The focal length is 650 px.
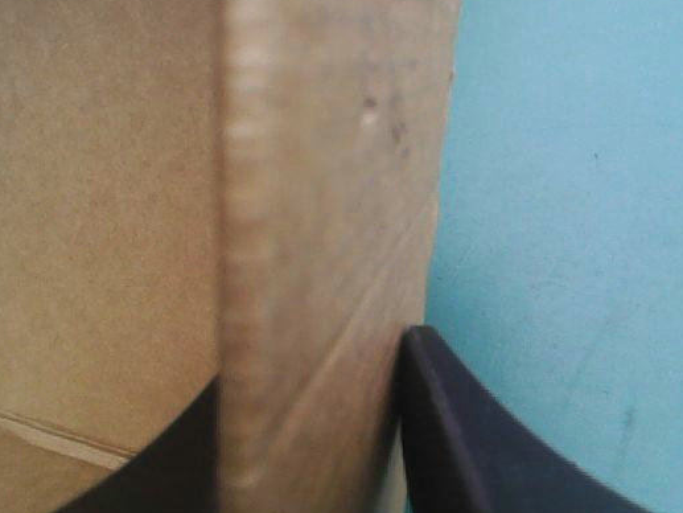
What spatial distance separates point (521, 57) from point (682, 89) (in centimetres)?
9.6

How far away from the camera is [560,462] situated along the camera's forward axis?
80mm

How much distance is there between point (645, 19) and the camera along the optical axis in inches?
16.00

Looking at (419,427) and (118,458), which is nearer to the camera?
(419,427)

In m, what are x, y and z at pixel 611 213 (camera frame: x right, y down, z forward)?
(0.157, -0.025, 0.384)

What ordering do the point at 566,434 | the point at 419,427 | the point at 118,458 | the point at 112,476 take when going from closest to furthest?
1. the point at 112,476
2. the point at 419,427
3. the point at 118,458
4. the point at 566,434

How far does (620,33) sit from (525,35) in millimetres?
57

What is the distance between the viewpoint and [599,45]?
0.407 meters

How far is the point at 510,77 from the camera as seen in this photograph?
1.352 feet

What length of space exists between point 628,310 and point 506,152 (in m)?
0.113

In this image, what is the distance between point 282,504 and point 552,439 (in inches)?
12.37

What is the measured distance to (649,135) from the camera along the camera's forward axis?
390 mm

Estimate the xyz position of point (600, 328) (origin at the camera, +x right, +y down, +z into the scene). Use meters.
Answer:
(0.143, 0.039, 0.371)

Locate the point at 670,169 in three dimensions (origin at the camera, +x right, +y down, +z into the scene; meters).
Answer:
(0.192, -0.051, 0.384)

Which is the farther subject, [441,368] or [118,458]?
[118,458]

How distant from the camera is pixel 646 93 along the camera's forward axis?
396mm

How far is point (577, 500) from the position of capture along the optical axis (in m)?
0.071

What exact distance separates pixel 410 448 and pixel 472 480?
0.038m

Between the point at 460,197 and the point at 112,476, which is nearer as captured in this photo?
the point at 112,476

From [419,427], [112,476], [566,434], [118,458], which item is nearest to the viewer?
[112,476]

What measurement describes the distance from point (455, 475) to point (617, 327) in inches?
12.66

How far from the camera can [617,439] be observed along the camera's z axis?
14.04 inches

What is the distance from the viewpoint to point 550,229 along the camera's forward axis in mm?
387
